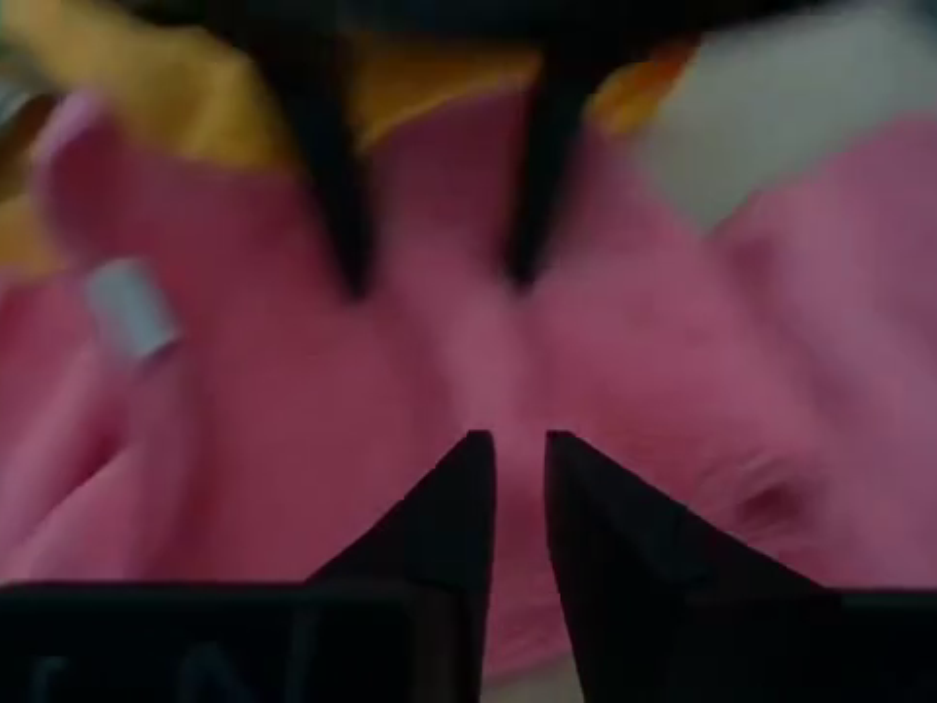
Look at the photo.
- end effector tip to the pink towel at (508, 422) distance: 4 centimetres
